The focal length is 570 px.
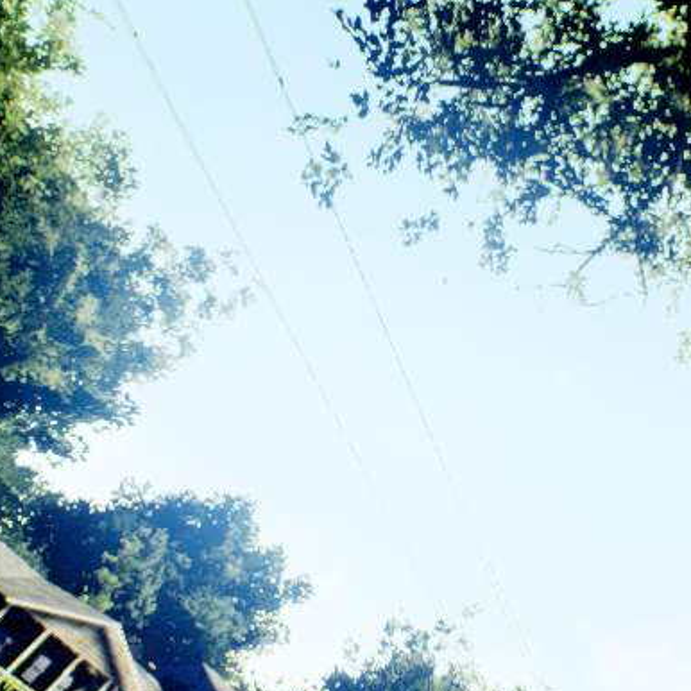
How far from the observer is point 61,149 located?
24253 millimetres

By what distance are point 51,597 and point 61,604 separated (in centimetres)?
154

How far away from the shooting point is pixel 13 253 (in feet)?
172

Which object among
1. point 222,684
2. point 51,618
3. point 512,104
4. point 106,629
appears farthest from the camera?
point 222,684

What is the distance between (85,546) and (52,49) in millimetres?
56602

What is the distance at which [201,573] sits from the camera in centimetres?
6553

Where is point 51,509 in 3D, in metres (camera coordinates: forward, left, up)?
(69.55, 34.87, -20.09)

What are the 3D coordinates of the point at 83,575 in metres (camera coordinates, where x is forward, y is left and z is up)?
(54.01, 24.59, -22.10)

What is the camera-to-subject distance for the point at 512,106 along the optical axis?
7543mm

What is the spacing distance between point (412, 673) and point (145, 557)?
34890 millimetres

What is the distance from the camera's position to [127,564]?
5568 cm

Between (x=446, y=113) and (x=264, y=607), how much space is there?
228 ft

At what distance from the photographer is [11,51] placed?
21575mm

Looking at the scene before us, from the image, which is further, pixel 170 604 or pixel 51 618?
pixel 170 604

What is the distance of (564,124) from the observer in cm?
1098

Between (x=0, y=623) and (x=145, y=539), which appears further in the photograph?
(x=145, y=539)

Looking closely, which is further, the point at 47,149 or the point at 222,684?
the point at 222,684

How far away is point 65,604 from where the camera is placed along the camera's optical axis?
30770 mm

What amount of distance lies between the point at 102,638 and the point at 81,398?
117ft

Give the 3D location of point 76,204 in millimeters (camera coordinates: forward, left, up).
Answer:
(24597, 10559, 5328)

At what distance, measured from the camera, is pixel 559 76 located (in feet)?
31.1

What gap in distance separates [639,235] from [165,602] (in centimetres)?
6579

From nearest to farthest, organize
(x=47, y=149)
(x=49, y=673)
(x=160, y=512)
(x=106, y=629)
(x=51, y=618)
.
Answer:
(x=47, y=149) < (x=51, y=618) < (x=106, y=629) < (x=49, y=673) < (x=160, y=512)
